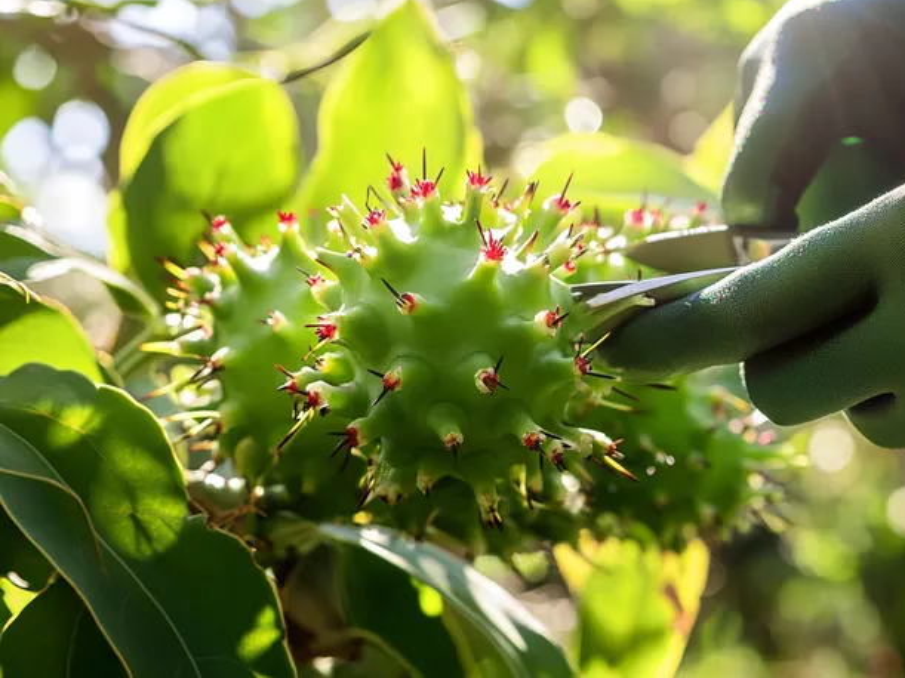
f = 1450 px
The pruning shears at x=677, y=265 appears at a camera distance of 393 millimeters.
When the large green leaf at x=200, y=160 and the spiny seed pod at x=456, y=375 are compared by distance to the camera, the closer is the spiny seed pod.
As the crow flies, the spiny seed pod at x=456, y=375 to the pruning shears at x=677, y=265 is 87 millimeters.
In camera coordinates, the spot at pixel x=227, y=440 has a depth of 363 millimeters.
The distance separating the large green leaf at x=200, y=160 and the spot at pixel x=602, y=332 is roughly 148 millimeters.
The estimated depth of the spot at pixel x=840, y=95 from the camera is 444 millimeters.
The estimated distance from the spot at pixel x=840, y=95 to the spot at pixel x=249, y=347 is 197 millimeters.
